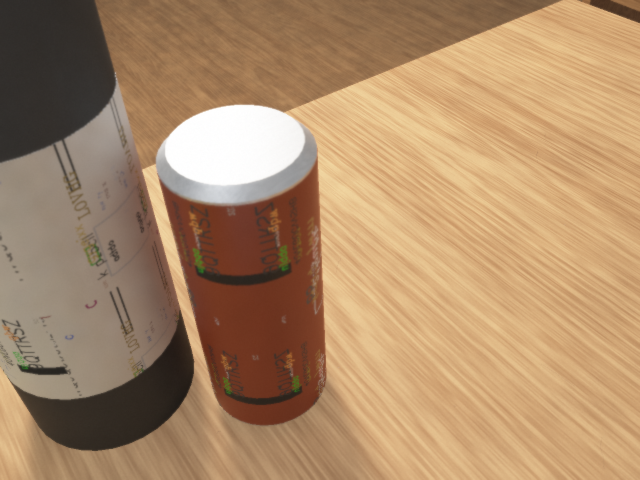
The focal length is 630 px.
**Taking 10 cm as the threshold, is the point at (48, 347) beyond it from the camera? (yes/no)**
Yes.

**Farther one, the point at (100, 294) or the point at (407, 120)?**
point at (407, 120)

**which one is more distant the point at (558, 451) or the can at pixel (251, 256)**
point at (558, 451)

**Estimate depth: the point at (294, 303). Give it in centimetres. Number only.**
22.7

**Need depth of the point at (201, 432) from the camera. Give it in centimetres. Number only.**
27.7

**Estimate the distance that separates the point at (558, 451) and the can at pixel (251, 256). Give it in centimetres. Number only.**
16.1

